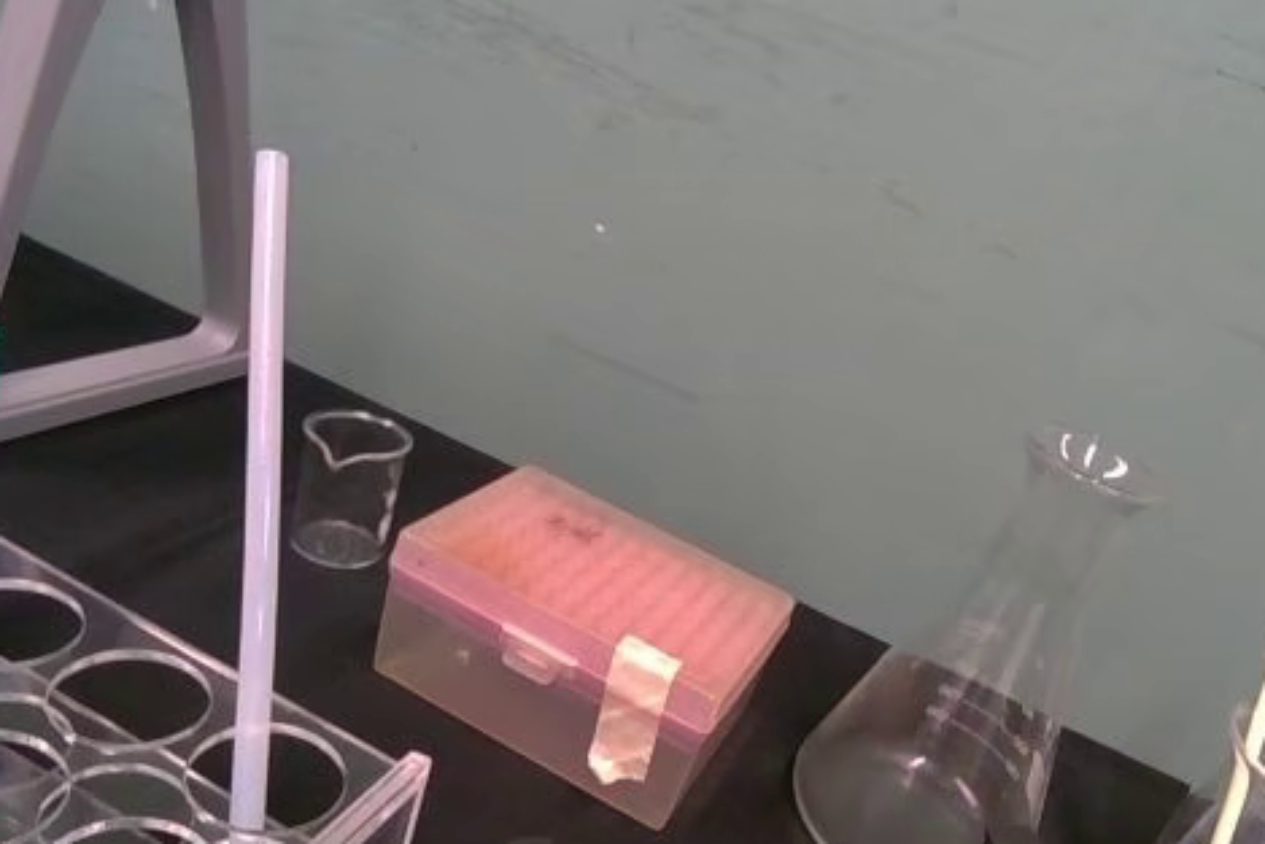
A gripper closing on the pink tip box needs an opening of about 11.9 centimeters.
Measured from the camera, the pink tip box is 32.6 centimeters away.
